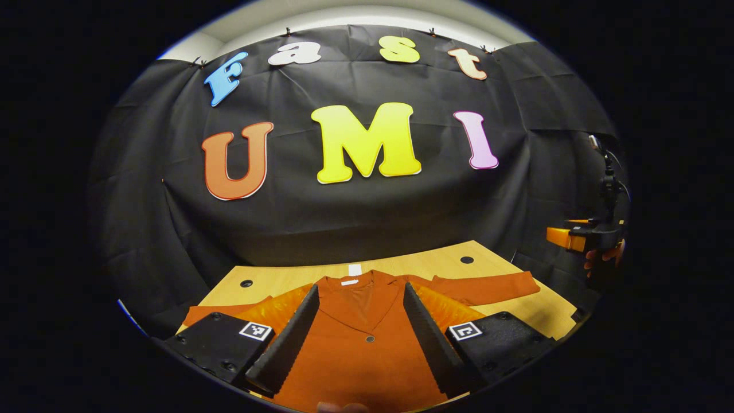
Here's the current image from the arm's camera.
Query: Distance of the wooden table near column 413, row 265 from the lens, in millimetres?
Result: Roughly 621 millimetres
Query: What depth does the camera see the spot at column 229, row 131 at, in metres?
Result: Roughly 0.491 metres
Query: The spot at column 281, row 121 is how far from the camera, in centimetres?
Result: Roughly 51.8 centimetres
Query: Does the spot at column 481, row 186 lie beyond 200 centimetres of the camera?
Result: No
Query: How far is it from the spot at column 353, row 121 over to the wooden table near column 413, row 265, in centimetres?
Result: Roughly 60.4 centimetres
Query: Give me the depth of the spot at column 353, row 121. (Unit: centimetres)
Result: Roughly 54.7 centimetres
